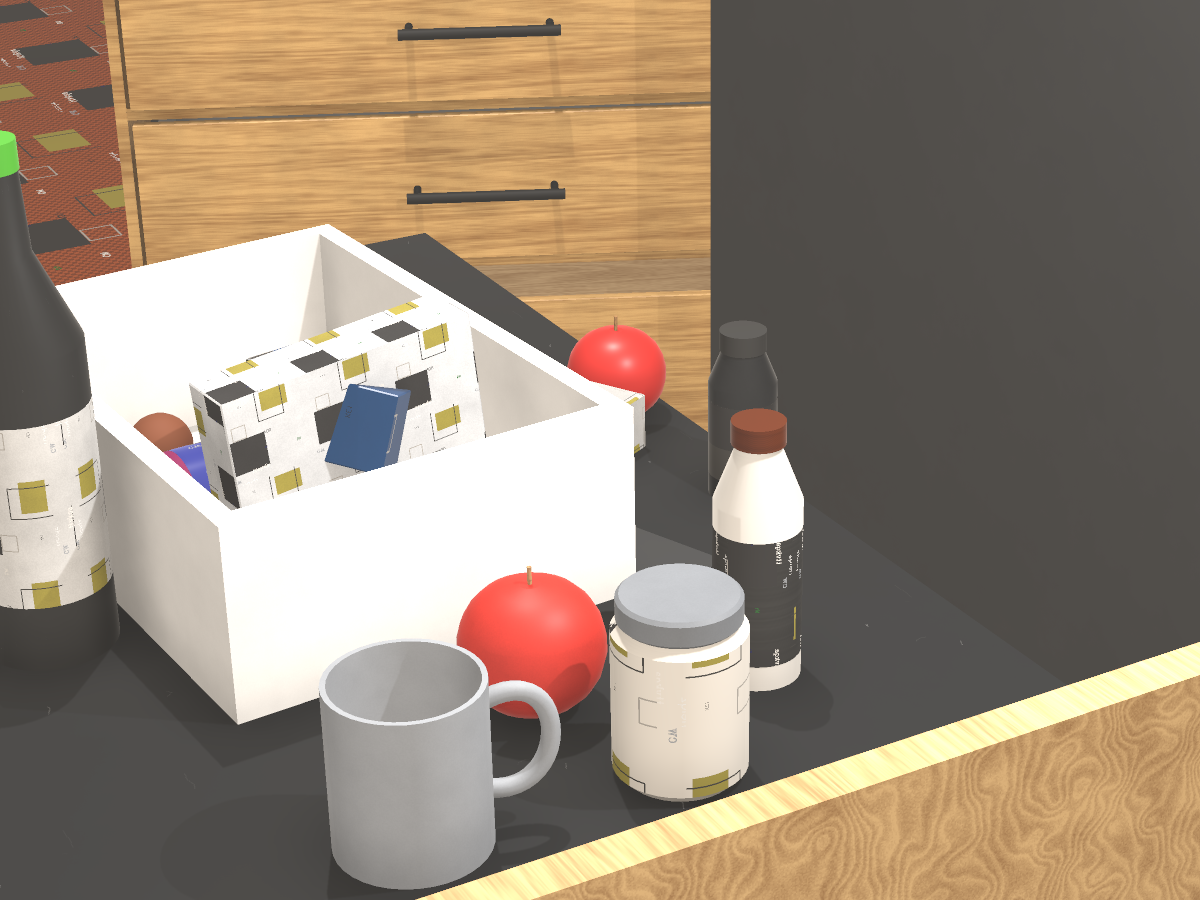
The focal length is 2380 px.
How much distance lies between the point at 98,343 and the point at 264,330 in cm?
12.1

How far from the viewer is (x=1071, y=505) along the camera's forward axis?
68.91 inches

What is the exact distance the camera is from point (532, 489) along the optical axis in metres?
1.346

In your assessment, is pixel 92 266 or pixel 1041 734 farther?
pixel 92 266

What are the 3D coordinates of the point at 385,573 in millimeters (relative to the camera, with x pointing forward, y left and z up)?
(1310, 118, -68)

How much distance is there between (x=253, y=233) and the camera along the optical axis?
2.424 metres

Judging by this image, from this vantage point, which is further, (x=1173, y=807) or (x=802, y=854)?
(x=1173, y=807)

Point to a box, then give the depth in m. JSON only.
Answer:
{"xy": [305, 391], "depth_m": 1.340}

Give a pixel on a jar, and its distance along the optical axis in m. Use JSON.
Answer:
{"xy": [679, 682], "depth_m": 1.179}

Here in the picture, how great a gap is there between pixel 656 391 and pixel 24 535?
0.479m

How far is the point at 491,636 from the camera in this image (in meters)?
1.253

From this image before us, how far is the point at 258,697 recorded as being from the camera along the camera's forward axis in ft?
4.238

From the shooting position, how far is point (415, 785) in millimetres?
1127

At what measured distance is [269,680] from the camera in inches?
50.86

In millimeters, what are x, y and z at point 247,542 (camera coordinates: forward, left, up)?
(1252, 185, -49)

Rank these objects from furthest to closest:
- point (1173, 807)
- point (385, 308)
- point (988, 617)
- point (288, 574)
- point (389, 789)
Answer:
1. point (988, 617)
2. point (385, 308)
3. point (288, 574)
4. point (389, 789)
5. point (1173, 807)

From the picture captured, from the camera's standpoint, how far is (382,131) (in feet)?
7.823

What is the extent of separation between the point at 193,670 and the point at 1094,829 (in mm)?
569

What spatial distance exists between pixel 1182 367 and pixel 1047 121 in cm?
20.4
